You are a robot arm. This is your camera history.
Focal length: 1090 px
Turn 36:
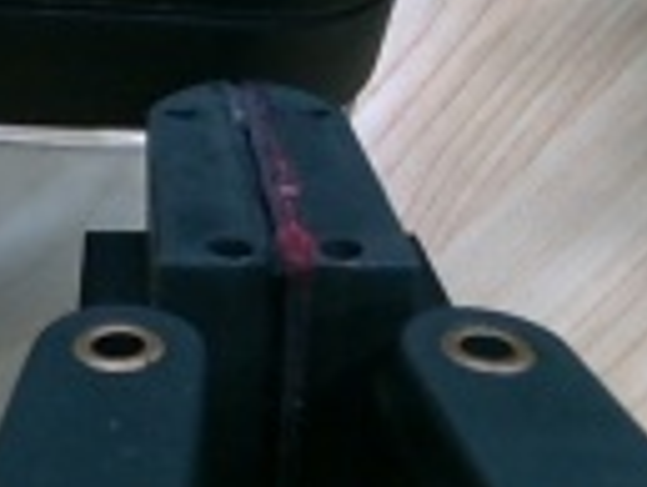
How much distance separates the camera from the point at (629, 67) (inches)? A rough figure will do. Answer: From the lens, the point at (629, 67) is about 10 inches away.
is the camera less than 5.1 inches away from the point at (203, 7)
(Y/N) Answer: Y
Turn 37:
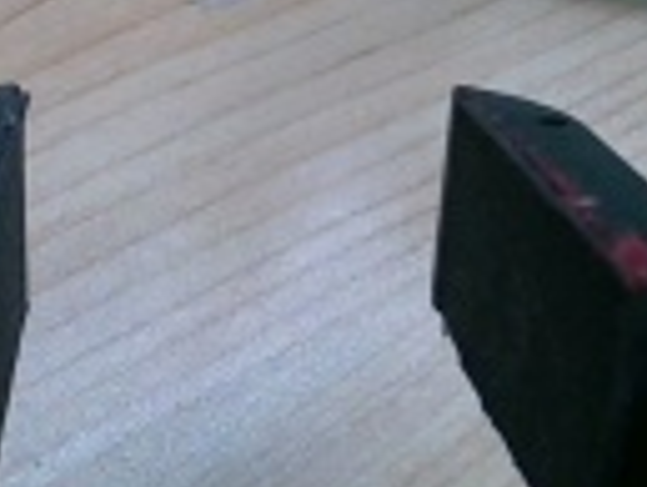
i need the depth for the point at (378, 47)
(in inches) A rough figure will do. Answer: From the lens, the point at (378, 47) is about 7 inches away.
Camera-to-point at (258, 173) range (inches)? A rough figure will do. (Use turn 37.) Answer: Looking through the camera, the point at (258, 173) is about 6 inches away.
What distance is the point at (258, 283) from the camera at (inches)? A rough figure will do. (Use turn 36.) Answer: Relative to the camera, the point at (258, 283) sits at a depth of 3 inches.
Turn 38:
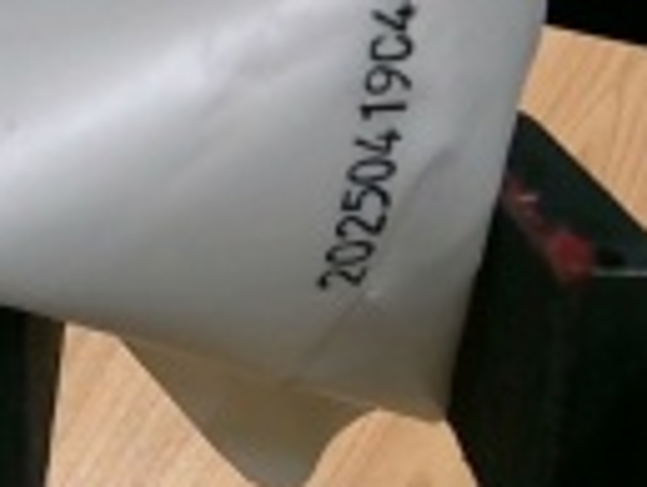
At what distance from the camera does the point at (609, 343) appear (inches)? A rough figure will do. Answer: The estimated depth of the point at (609, 343) from the camera is 3 inches.
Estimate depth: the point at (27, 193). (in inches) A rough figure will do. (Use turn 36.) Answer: The scene depth at the point at (27, 193) is 4 inches.
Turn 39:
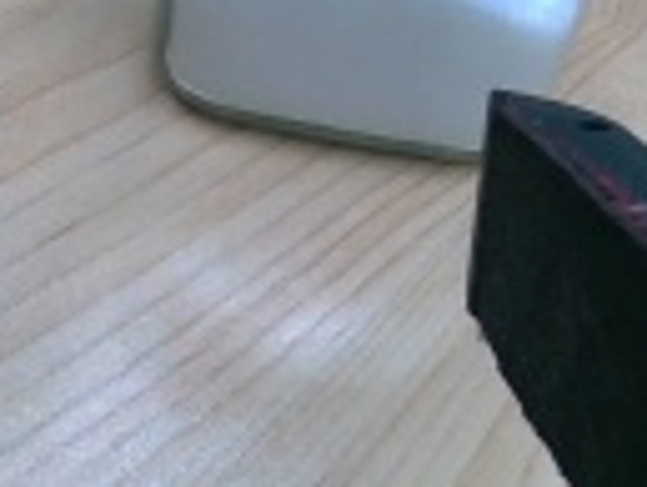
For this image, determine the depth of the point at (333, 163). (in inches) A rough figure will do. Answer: The camera's distance to the point at (333, 163) comes out to 8 inches.
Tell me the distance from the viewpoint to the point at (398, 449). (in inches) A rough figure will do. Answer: Looking through the camera, the point at (398, 449) is about 6 inches away.
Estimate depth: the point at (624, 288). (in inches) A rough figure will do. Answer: The point at (624, 288) is at a depth of 3 inches.
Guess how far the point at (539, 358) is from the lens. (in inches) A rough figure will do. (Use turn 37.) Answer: Seen from the camera, the point at (539, 358) lies at a depth of 4 inches.
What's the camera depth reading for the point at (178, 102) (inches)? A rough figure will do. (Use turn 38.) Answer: From the lens, the point at (178, 102) is about 3 inches away.
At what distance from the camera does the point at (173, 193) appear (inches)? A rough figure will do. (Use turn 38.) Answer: From the lens, the point at (173, 193) is about 3 inches away.
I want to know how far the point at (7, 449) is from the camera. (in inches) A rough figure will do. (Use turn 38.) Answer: From where the picture was taken, the point at (7, 449) is about 3 inches away.
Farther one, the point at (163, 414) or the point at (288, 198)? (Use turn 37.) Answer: Looking at the point at (163, 414) and the point at (288, 198), the one further back is the point at (288, 198).
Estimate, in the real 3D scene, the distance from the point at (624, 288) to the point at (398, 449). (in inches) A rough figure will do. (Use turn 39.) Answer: Measured point to point, the point at (624, 288) and the point at (398, 449) are 3 inches apart.
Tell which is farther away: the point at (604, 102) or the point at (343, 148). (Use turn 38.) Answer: Ranking the point at (604, 102) and the point at (343, 148) by depth, the farther comes out as the point at (604, 102).
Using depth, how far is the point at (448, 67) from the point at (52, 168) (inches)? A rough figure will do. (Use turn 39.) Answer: The direct distance between the point at (448, 67) and the point at (52, 168) works out to 3 inches.
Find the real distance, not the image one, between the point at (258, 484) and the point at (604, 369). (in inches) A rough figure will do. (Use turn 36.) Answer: The distance separating the point at (258, 484) and the point at (604, 369) is roughly 5 inches.
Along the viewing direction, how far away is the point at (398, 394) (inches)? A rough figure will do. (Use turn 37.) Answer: Along the camera's viewing axis, the point at (398, 394) is 6 inches out.
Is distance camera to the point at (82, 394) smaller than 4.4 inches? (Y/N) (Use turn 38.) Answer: N
